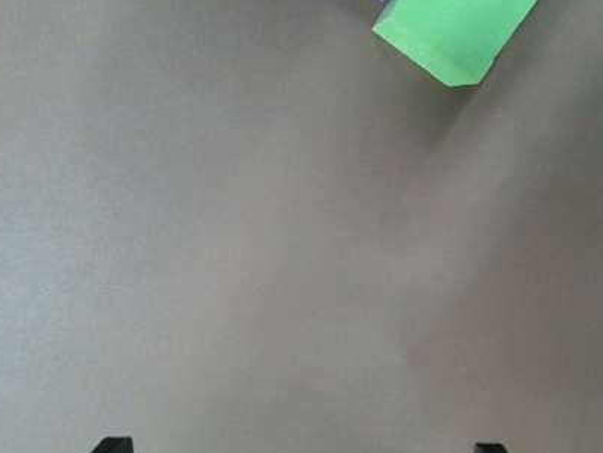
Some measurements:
Question: How far back from the lens is the spot at (383, 14)? Roughly is fine.
Answer: 33 cm

Question: the depth at the spot at (287, 101)? Roughly is fine.
Answer: 37 cm

Question: Give me the depth of the spot at (527, 441). Roughly is fine.
Answer: 43 cm

Question: Need to know if the green block at (462, 3) is further from the camera than the spot at (48, 190). Yes or no?
Answer: No

Question: The spot at (77, 170) is how far from the green block at (462, 3)? Roughly is fine.
Answer: 25 cm

